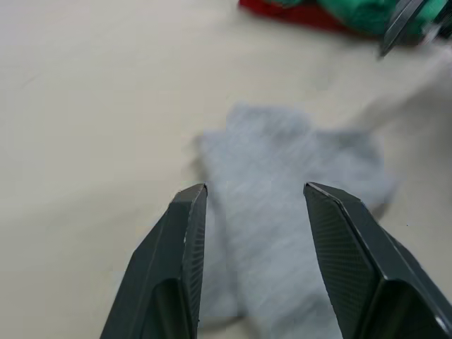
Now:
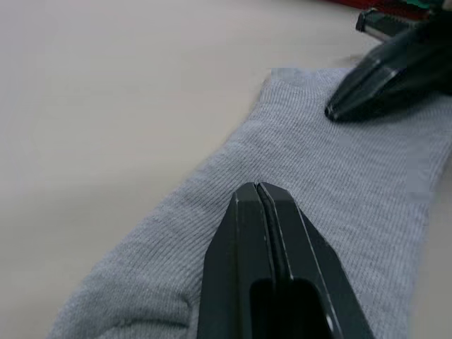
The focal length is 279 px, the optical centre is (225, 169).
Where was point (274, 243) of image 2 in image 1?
on the gripper
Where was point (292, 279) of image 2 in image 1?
on the gripper
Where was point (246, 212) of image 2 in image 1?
on the gripper
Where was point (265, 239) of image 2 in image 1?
on the gripper
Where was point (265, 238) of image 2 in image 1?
on the gripper
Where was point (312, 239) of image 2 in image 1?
on the gripper
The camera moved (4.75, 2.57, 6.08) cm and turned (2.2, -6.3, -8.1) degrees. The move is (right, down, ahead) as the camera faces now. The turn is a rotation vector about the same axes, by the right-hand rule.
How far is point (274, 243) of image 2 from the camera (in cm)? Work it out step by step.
In image 1: it moves with the camera, so can't triangulate
Depth by eye ~ 6.5 cm
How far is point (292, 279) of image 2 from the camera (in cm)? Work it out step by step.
In image 1: it moves with the camera, so can't triangulate
Depth by eye ~ 5.7 cm
